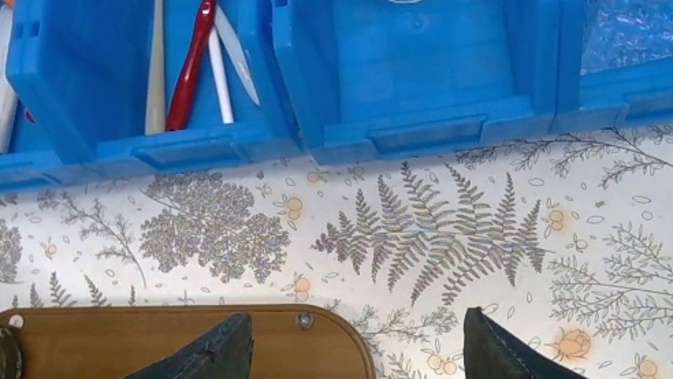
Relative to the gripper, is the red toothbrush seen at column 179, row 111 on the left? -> yep
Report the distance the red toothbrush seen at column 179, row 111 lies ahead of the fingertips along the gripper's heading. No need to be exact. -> 27 cm
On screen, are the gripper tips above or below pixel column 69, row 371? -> above
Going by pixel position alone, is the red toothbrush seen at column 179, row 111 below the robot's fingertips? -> nope
